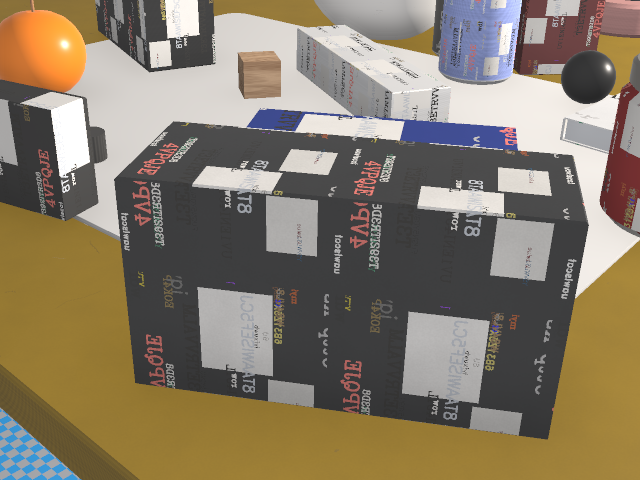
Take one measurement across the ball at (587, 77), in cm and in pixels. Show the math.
Actual size ≈ 4.1 cm
Opposite edges: (561, 77), (615, 77)
Size in pixels = 615 - 561 = 54 px
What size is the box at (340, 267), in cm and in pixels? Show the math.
Actual size ≈ 16.8 cm
Opposite edges: (120, 237), (574, 299)
Size in pixels = √((574 - 120)² + (299 - 237)²) = 458 px
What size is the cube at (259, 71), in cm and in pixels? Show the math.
Actual size ≈ 3.9 cm
Opposite edges: (259, 51), (259, 97)
Size in pixels = 97 - 51 = 46 px
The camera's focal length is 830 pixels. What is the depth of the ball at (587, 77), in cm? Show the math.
Distance from the camera = focal length · actual size / size in pixels = 830 · 4.1 / 54 = 63.0 cm
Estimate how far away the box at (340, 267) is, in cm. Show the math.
Distance from the camera = focal length · actual size / size in pixels = 830 · 16.8 / 458 = 30.4 cm
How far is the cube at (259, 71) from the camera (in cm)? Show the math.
Distance from the camera = focal length · actual size / size in pixels = 830 · 3.9 / 46 = 70.4 cm
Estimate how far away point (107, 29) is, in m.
0.829
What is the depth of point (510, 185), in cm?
30.4
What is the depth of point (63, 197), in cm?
46.7
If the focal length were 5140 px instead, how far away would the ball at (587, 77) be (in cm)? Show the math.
Distance from the camera = focal length · actual size / size in pixels = 5140 · 4.1 / 54 = 390.3 cm
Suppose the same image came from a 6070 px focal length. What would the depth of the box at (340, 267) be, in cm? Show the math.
Distance from the camera = focal length · actual size / size in pixels = 6070 · 16.8 / 458 = 222.7 cm
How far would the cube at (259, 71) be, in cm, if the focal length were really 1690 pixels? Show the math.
Distance from the camera = focal length · actual size / size in pixels = 1690 · 3.9 / 46 = 143.3 cm
